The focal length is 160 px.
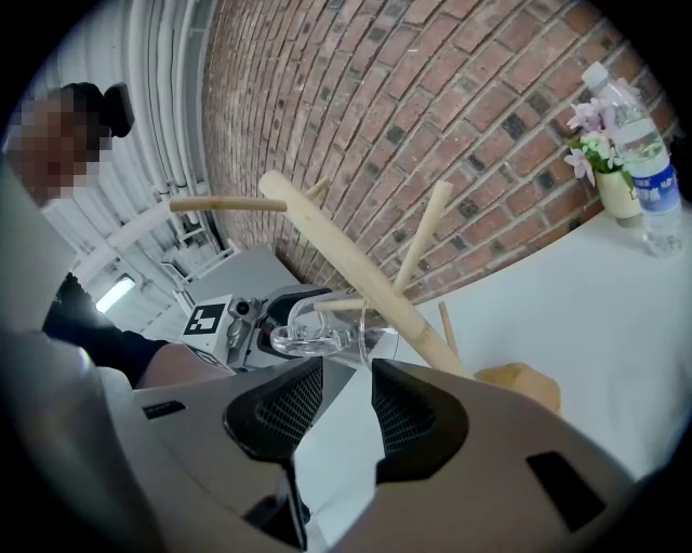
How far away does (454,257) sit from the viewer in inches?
15.28

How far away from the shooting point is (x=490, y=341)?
0.215 meters

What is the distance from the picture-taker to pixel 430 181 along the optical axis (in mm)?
321

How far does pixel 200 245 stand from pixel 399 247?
2.387 meters

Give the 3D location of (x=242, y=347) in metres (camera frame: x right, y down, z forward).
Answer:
(-0.125, 0.086, 0.173)

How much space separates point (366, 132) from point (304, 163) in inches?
10.09

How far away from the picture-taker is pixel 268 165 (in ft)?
1.962

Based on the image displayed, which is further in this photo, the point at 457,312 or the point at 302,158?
the point at 302,158

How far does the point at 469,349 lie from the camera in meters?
0.243

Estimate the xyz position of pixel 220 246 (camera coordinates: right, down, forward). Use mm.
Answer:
(-1800, -435, 2004)

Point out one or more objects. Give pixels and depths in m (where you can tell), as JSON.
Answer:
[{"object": "slanting trunk", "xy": [357, 280], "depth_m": 0.102}, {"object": "cup", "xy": [323, 324]}]

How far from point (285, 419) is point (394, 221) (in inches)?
18.60

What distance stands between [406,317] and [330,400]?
2.712 ft

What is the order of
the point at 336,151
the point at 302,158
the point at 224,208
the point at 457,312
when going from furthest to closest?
the point at 302,158 → the point at 336,151 → the point at 457,312 → the point at 224,208

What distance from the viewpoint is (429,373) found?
0.074 m

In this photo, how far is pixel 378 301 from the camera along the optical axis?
0.332 ft

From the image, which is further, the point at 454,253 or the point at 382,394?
the point at 454,253

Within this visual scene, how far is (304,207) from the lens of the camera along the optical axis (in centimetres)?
10.0
